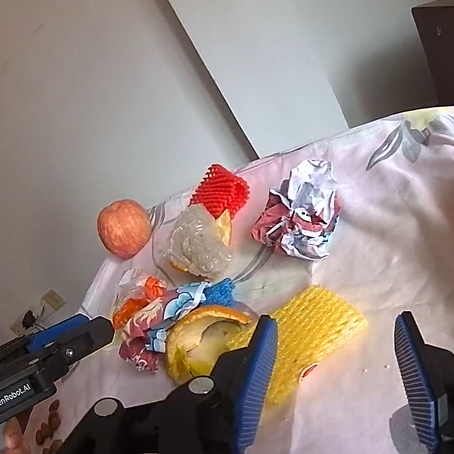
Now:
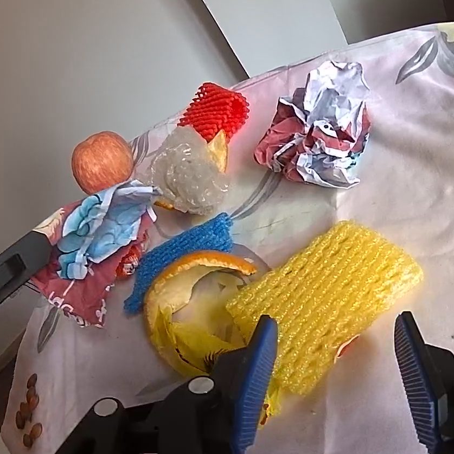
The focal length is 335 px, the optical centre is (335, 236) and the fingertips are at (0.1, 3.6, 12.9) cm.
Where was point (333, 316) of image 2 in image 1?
[299, 350]
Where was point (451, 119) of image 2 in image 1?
[402, 201]
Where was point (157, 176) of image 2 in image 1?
[175, 246]
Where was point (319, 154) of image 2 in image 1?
[298, 235]
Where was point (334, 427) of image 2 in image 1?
[299, 430]
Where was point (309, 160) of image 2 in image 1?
[292, 239]
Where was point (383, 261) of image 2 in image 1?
[337, 313]
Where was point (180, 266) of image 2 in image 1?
[194, 315]
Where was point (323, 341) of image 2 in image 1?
[291, 366]
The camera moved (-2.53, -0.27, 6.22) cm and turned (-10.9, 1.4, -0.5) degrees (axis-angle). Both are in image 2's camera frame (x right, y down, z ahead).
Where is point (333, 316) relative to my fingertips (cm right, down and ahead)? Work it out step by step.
Match in image 1: (299, 350)
Lens distortion: too large to triangulate
Estimated depth ≈ 13.1 cm
Right of the camera = (x − centre x) × depth / focal length = (333 − 335) × 13.1 / 335 = -0.1 cm
Down from the camera = (y − centre y) × depth / focal length = (316 − 236) × 13.1 / 335 = 3.1 cm
Offset = (right, down, depth) − fingertips = (-0.1, 3.1, 13.1) − (0.1, 3.6, 12.9) = (-0.2, -0.5, 0.2) cm
Is that point where the fingertips would close? yes
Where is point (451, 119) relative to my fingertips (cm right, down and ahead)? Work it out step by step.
Match in image 1: (402, 201)
Lens distortion: too large to triangulate
Estimated depth ≈ 19.3 cm
Right of the camera ≈ 7.3 cm
Down from the camera ≈ -7.4 cm
Offset = (right, down, depth) − fingertips = (7.3, -7.4, 19.3) − (0.1, 3.6, 12.9) = (7.2, -11.0, 6.4) cm
Is that point where the fingertips would close? no
